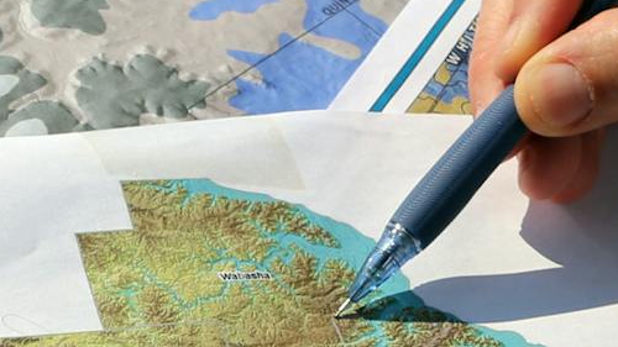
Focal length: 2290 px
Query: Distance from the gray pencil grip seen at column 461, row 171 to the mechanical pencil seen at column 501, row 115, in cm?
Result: 1.5 cm.
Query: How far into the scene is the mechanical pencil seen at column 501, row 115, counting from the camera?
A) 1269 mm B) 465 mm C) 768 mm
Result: B
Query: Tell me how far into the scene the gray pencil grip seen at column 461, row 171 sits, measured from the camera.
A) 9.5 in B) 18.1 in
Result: B
